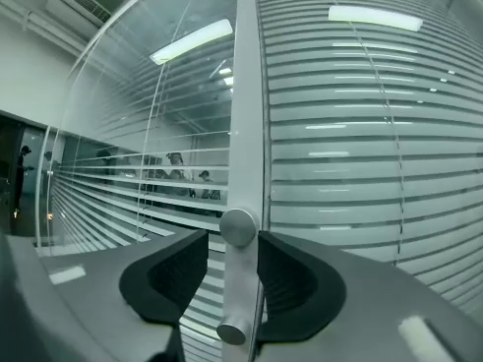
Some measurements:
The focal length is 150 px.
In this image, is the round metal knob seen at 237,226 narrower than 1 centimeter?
no
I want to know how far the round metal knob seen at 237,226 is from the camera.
roughly 11.2 centimeters
